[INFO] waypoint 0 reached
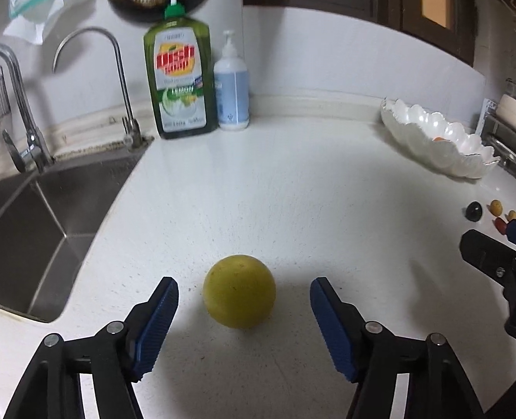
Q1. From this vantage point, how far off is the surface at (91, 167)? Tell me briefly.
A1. Looks like 0.390 m.

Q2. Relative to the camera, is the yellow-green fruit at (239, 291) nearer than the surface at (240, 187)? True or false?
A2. true

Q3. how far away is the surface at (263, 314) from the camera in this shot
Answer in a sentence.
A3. The surface at (263, 314) sits about 0.133 m away.

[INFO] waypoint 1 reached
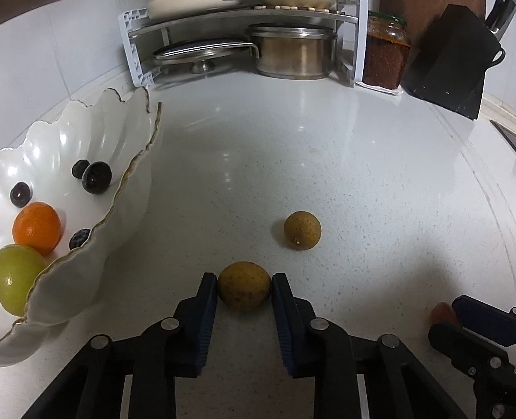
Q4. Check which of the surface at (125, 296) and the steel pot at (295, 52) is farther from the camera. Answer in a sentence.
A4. The steel pot at (295, 52) is farther.

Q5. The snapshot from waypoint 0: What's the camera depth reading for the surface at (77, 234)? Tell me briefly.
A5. Maybe 0.484 m.

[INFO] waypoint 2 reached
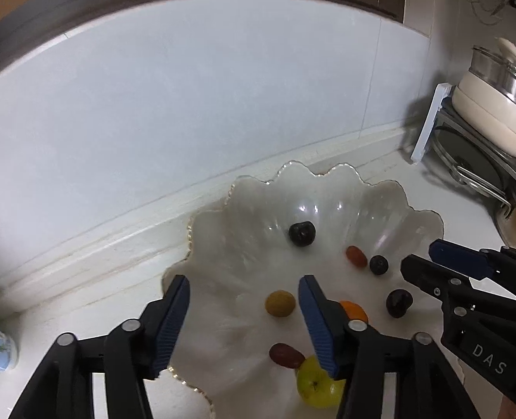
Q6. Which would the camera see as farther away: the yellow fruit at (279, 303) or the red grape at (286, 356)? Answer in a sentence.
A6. The yellow fruit is the more distant one.

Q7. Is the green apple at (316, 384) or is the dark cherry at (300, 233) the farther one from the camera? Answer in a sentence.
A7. My answer is the dark cherry.

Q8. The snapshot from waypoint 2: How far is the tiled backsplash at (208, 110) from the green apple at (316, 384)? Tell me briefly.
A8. About 0.239 m, straight-line.

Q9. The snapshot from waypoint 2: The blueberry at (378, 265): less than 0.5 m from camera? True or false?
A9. true

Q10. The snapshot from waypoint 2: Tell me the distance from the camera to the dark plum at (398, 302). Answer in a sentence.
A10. That's 0.189 m.

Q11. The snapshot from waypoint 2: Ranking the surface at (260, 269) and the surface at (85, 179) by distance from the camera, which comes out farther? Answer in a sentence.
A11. My answer is the surface at (260, 269).

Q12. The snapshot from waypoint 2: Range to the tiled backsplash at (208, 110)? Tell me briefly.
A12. 0.200 m from the camera.

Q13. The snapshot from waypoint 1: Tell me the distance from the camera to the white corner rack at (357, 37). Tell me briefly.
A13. Close to 0.269 m.

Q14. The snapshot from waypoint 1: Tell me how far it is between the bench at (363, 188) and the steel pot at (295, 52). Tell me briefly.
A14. ~0.275 m

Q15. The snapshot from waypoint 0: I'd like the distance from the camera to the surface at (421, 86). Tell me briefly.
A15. Roughly 0.452 m from the viewpoint.

